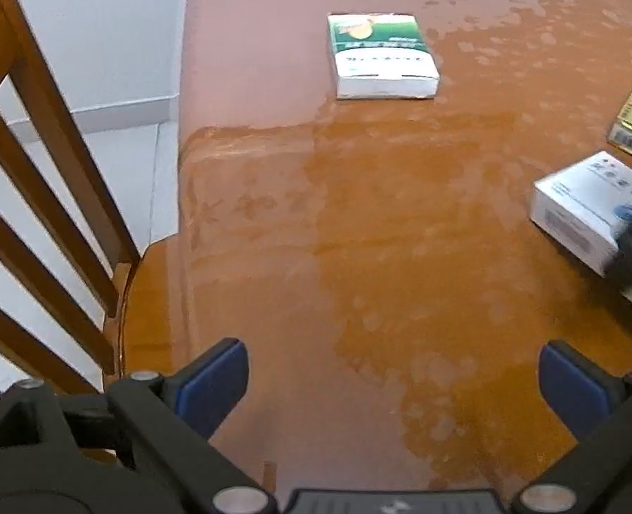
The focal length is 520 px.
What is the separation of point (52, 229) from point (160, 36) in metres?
0.865

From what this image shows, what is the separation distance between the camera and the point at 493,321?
237 mm

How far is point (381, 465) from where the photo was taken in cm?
19.9

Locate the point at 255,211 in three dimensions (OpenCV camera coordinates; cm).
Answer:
(-3.2, -2.4, 27.7)

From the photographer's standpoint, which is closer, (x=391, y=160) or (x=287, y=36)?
(x=391, y=160)

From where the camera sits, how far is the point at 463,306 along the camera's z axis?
24.3 cm

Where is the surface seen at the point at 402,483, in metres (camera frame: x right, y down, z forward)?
(0.032, 0.090, 0.194)

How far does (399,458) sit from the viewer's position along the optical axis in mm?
200

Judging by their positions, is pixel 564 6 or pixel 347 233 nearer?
pixel 347 233

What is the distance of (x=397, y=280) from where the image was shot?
0.251 metres

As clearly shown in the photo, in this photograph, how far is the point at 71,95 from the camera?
4.106 ft

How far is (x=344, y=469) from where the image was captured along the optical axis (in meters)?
0.198

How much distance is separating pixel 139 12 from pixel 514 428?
1.207 metres

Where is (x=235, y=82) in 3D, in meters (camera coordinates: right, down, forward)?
(-0.058, -0.118, 0.347)

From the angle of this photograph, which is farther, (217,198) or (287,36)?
(287,36)

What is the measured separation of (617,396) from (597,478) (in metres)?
0.040

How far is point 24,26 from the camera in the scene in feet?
1.289

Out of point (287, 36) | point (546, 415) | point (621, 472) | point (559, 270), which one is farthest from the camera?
point (287, 36)

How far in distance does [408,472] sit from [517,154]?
0.208m

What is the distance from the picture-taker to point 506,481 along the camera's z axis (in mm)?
191

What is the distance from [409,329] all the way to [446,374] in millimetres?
27

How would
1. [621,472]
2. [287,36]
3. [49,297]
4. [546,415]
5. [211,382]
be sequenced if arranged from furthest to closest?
[49,297], [287,36], [546,415], [211,382], [621,472]

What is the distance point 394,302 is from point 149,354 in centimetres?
40.5
